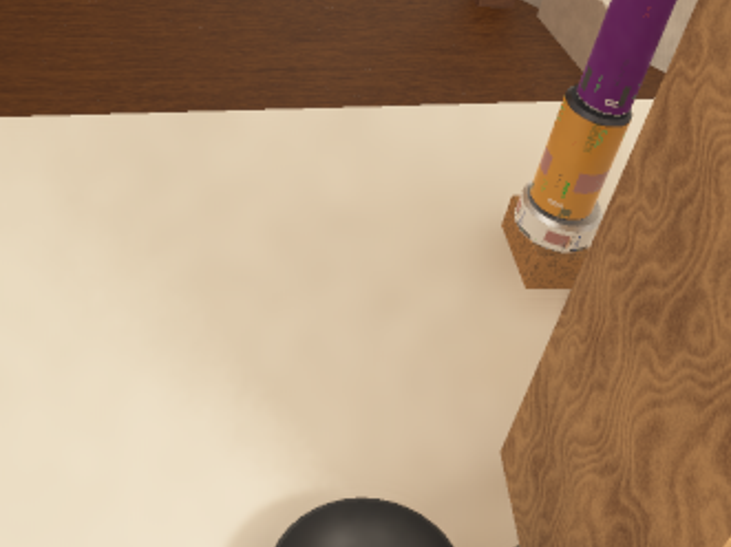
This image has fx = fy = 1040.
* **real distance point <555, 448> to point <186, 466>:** 27.6 centimeters.
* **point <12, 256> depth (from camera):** 95.0 centimeters.
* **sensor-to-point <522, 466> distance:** 82.3 centimeters.
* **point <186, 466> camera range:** 82.3 centimeters.
